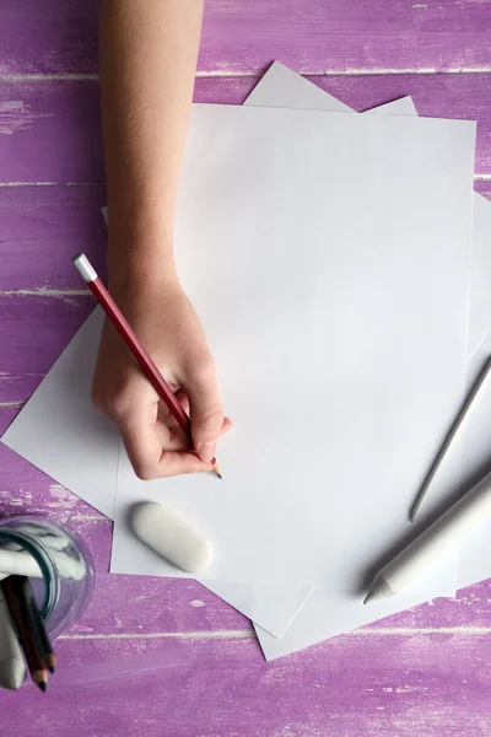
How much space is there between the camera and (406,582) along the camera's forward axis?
599 millimetres

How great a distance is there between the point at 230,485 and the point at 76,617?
184 millimetres

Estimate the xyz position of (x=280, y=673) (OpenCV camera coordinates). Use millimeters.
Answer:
(31, 271, 634)

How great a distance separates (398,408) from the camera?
606 millimetres

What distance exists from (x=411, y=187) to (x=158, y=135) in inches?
8.5

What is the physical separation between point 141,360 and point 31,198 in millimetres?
215

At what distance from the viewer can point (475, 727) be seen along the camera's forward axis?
0.63m

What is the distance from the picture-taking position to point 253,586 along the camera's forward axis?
620mm

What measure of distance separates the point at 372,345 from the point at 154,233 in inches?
8.1

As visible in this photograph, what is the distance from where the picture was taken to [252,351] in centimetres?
61

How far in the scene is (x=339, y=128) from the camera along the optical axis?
24.0 inches

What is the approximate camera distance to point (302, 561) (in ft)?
2.01

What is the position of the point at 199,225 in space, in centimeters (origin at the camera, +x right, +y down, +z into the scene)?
(-4, -12, 62)

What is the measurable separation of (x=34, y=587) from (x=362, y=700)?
30cm

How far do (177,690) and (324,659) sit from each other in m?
0.14

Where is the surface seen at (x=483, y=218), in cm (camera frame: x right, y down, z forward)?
(20, -13, 60)

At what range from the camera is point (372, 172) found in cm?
60

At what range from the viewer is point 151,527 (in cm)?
62
